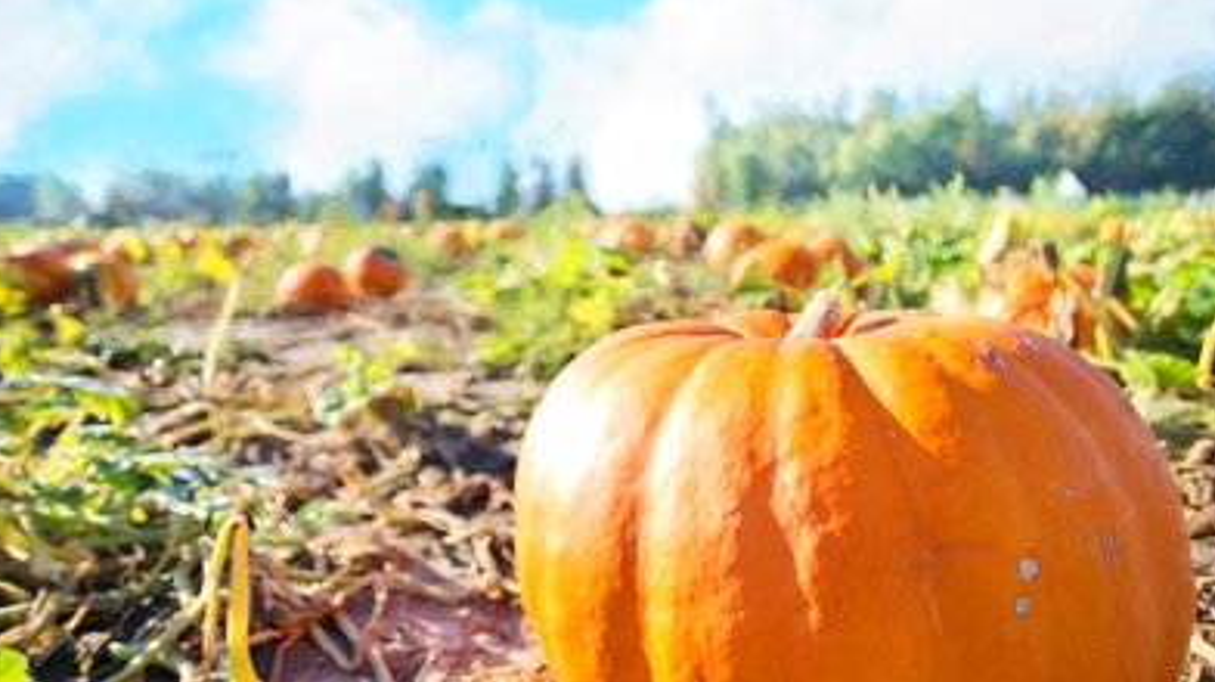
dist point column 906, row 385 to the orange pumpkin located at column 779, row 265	9.6 feet
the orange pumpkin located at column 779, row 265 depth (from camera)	13.9 feet
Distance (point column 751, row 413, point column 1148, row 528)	1.3 feet
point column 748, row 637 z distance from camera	4.3 feet
